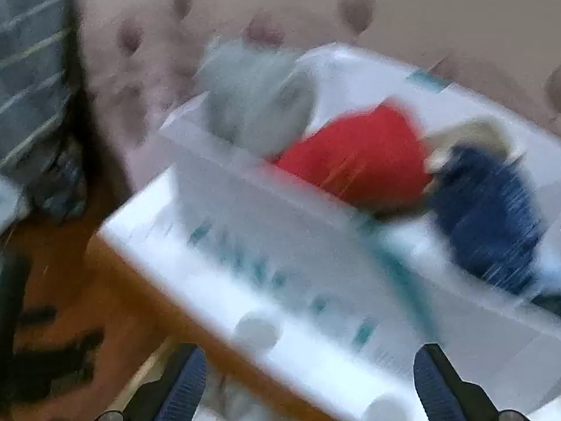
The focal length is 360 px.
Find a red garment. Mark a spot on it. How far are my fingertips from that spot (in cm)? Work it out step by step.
Where the fingertips would meet: at (313, 352), depth ≈ 12.9 cm
Red garment: at (367, 158), depth ≈ 19.9 cm
Ahead = object depth - fingertip depth = 19.9 - 12.9 = 7.0 cm
Right of the fingertips ≈ 3.2 cm
Down from the fingertips ≈ -9.2 cm
Straight-line distance = √(ahead² + right² + down²) = √(7.0² + 3.2² + (-9.2)²) = 12.0 cm
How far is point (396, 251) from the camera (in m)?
0.158
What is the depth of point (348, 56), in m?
0.330
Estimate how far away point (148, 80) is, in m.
0.587
